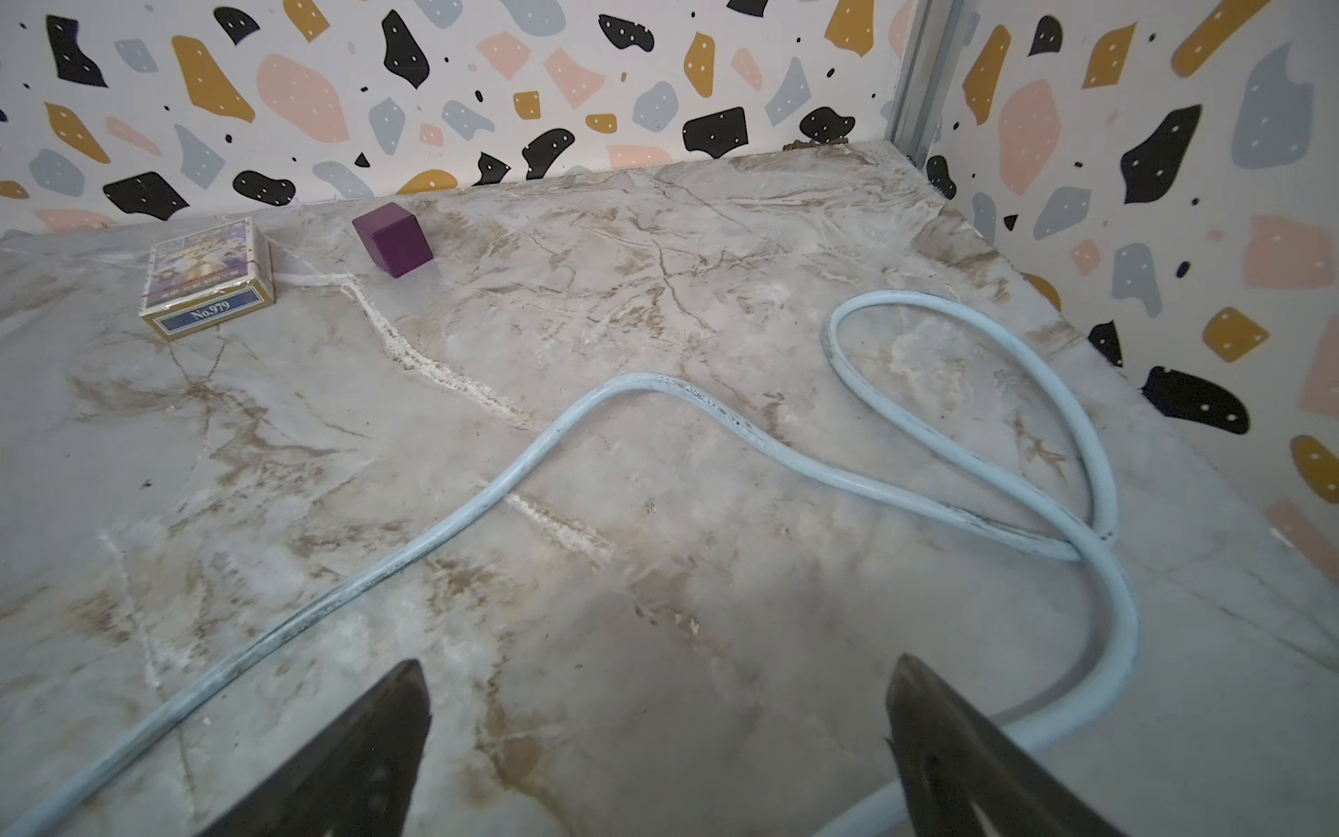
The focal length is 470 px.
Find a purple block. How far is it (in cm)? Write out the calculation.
Pixel: (388, 228)
Opposite edges: (368, 251), (419, 225)
Size in pixels = √((419 − 368)² + (251 − 225)²) = 57 px
Real size ≈ 3.4 cm
Distance from the camera = focal length × real size / size in pixels = 470 × 3.4 / 57 = 28.0 cm
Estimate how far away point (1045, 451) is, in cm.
19.3
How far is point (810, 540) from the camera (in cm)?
17.5
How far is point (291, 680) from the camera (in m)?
0.156
